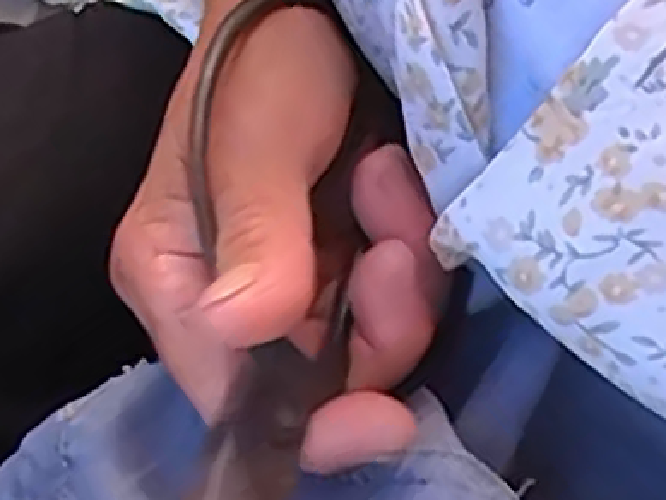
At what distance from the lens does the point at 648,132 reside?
0.641ft

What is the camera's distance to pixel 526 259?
213mm

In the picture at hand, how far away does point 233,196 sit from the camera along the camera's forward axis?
204 mm

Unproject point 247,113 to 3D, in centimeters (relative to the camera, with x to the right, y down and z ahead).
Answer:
(-1.9, -2.9, 21.5)

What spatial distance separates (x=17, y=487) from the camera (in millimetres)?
276

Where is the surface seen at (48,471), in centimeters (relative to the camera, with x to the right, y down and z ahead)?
(-8.0, 6.2, 26.9)

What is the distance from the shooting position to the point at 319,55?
9.28 inches

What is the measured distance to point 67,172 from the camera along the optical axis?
0.292 metres

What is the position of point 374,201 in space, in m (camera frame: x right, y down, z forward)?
(0.008, -0.011, 0.235)

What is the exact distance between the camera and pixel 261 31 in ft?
0.765

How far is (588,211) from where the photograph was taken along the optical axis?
205 millimetres

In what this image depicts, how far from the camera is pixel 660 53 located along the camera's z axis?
196mm
